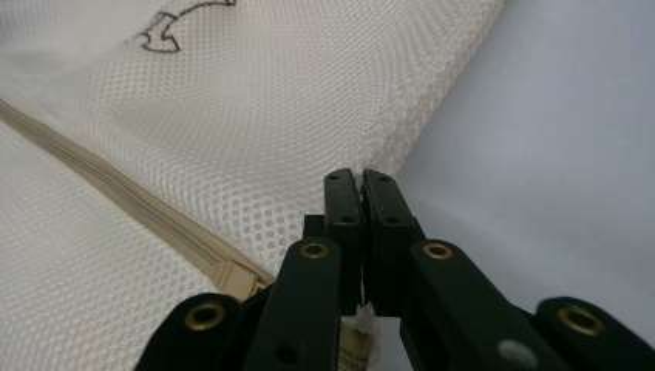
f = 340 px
Operator: I want the one farther from the camera, pixel (x=220, y=82) or pixel (x=305, y=243).
Robot: pixel (x=220, y=82)
Operator: Find the distance between pixel (x=515, y=112) and the camera. Measure in mm. Roughly is fine. Just the number.
Robot: 175
Operator: So how far away from us is pixel (x=44, y=173) in this picture? Measure in mm. Roughly is fine. Just the number.
Robot: 220
Operator: Distance from pixel (x=346, y=215) to pixel (x=447, y=175)? Measure in mm. Roughly is fine. Just the number.
Robot: 100
Operator: Find the depth of pixel (x=447, y=175). Measure in mm. Roughly is fine. Just the number.
Robot: 168
